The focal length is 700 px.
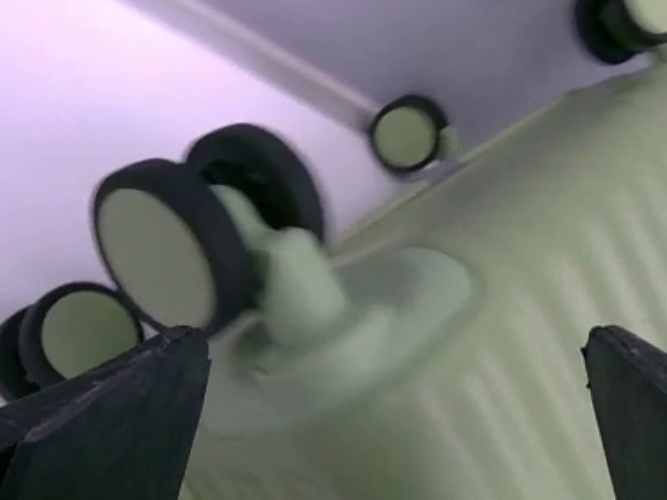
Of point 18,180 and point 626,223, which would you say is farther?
point 18,180

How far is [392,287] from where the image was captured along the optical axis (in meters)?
0.221

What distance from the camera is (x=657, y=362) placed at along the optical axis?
11.0 centimetres

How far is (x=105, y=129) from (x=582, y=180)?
0.926 ft

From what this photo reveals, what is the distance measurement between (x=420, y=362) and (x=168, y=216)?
82 mm

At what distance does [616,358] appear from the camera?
122 mm

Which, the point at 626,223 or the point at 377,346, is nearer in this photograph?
the point at 377,346

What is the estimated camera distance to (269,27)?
0.507 meters

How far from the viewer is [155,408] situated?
12.5cm

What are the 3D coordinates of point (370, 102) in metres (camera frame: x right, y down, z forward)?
(0.031, -0.119, 0.564)

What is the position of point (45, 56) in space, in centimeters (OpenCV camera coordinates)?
(-16.3, -11.1, 42.2)

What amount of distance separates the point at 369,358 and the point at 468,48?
36.5 centimetres

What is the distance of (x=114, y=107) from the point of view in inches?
17.29

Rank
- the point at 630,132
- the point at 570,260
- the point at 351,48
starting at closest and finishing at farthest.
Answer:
the point at 570,260, the point at 630,132, the point at 351,48

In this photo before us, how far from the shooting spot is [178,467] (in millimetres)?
136

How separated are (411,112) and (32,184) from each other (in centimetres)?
27.5

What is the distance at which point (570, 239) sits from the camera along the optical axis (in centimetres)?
26.1

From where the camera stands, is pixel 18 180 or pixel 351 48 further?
pixel 351 48

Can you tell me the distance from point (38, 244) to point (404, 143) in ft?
0.904

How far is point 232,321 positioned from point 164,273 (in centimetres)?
2.4

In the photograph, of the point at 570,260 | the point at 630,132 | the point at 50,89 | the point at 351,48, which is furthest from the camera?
the point at 351,48

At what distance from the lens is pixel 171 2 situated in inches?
19.15

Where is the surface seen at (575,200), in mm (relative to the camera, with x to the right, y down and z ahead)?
(100, -21, 277)
